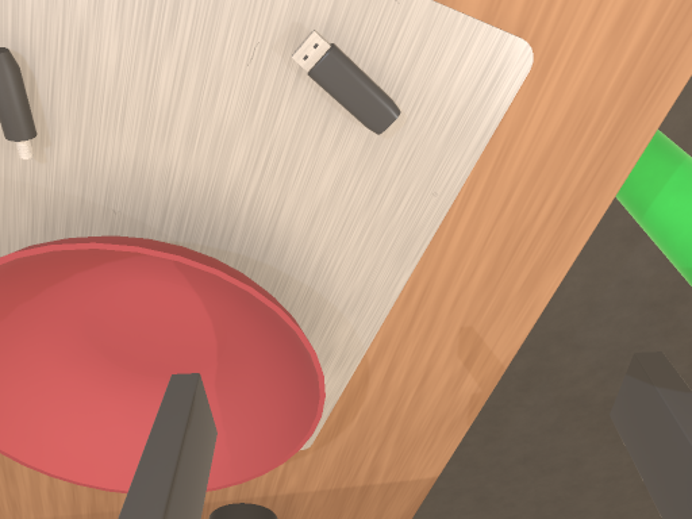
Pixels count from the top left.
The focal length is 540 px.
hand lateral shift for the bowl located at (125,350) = Left: 141 mm
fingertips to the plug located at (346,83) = 157 mm
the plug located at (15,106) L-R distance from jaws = Left: 145 mm
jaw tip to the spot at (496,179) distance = 188 mm
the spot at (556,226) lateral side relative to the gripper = Right
